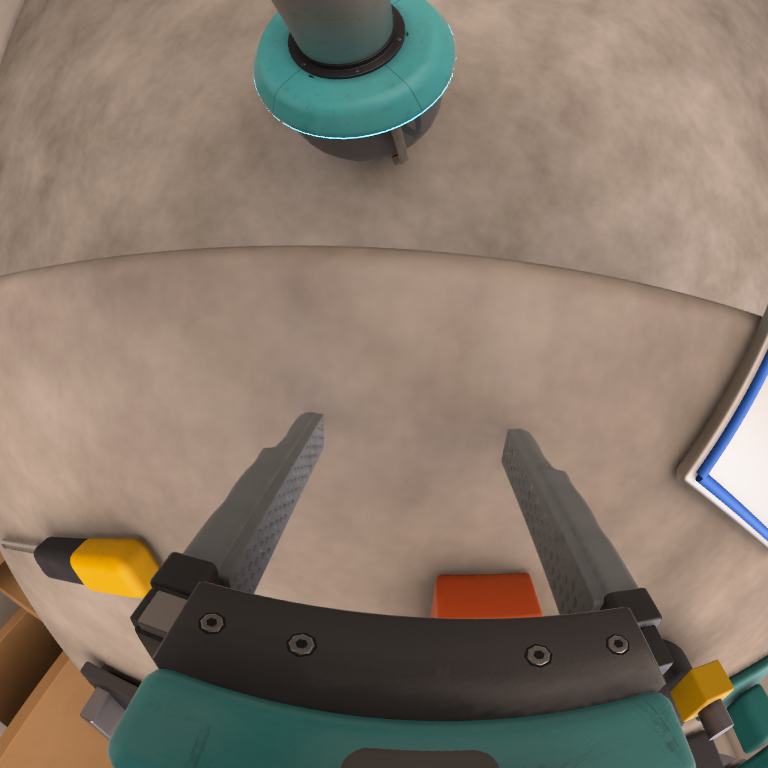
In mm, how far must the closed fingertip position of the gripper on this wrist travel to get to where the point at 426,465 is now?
28

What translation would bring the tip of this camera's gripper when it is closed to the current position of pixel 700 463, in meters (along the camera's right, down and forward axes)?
(0.171, 0.022, -0.003)

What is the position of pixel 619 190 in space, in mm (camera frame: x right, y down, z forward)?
(643, -529, 802)

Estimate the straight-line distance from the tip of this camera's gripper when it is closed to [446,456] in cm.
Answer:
2.9

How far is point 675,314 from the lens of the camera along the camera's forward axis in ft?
0.503

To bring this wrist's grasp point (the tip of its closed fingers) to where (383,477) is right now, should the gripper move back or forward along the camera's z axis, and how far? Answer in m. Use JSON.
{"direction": "forward", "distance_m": 0.025}

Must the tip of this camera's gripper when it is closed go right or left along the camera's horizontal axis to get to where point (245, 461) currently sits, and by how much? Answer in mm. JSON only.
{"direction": "left", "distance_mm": 90}

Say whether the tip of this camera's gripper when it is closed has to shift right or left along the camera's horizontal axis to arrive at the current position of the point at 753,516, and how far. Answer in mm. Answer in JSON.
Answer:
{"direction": "right", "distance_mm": 252}

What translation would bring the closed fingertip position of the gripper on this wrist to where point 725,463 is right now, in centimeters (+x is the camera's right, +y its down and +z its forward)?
(19.6, 2.5, -0.4)

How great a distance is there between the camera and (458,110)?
0.785 meters

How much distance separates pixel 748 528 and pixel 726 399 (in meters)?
0.126

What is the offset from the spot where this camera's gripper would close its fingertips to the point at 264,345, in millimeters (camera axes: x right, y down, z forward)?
(-71, -43, 9)

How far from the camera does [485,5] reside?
663mm

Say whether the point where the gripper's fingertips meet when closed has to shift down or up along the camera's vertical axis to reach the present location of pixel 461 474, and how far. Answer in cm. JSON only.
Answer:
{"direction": "down", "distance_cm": 2.2}

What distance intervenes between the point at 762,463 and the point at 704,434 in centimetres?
7.2

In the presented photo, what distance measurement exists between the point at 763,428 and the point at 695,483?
0.065m

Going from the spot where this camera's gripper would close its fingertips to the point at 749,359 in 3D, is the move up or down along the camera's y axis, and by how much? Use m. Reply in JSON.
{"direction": "up", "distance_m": 0.039}

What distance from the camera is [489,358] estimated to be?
0.169 metres

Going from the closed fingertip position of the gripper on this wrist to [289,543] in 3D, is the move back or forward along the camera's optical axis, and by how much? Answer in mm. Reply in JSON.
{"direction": "forward", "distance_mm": 45}

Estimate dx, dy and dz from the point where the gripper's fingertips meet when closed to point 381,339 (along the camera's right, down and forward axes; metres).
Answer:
(-0.015, -0.044, 0.004)
